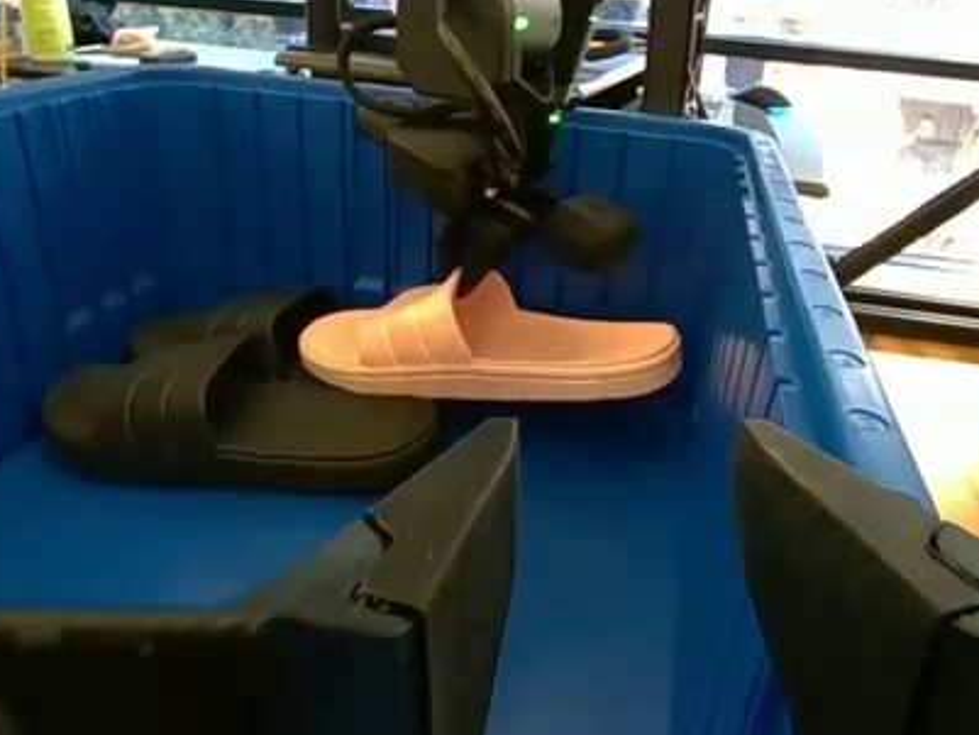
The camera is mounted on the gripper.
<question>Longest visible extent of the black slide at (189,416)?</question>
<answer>around 23.5 cm</answer>
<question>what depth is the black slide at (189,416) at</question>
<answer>around 43.9 cm</answer>
